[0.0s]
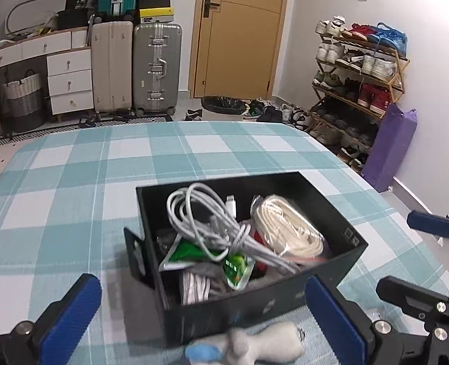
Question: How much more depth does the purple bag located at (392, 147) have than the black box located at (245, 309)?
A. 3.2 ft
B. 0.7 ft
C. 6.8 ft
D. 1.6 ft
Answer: A

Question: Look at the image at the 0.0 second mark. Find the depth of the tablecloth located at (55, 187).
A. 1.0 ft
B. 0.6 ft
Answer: A

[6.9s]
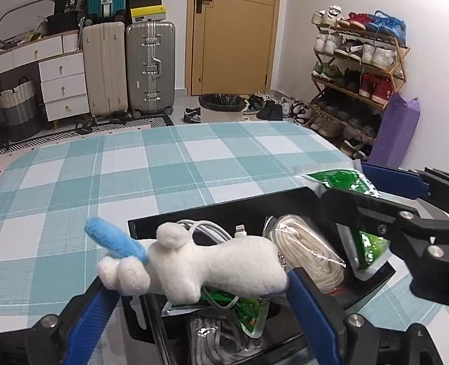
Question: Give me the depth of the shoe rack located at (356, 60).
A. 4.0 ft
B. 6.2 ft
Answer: A

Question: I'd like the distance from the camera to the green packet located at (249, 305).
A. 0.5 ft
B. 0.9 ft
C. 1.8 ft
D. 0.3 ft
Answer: A

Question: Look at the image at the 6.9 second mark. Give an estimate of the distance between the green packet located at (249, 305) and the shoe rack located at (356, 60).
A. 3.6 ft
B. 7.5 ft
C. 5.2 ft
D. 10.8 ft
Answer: C

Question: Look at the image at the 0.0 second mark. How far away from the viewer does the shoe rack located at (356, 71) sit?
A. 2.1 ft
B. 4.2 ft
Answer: B

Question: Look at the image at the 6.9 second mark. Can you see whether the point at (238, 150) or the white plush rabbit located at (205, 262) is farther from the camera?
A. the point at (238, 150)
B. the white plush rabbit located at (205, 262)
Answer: A

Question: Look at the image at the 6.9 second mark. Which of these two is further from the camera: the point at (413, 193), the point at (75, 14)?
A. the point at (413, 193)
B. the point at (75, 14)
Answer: B

